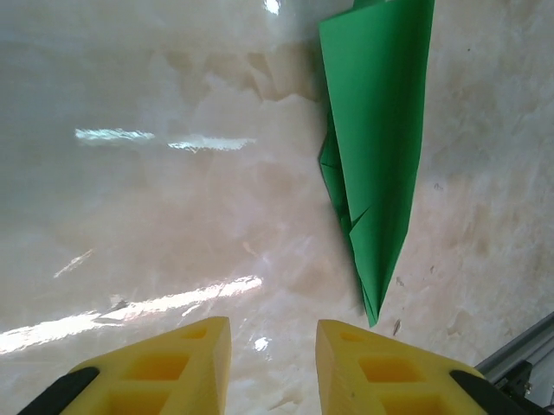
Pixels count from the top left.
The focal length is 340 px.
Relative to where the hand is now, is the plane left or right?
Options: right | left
right
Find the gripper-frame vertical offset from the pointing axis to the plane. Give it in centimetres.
up 1.8 cm
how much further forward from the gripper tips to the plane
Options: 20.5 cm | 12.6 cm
12.6 cm
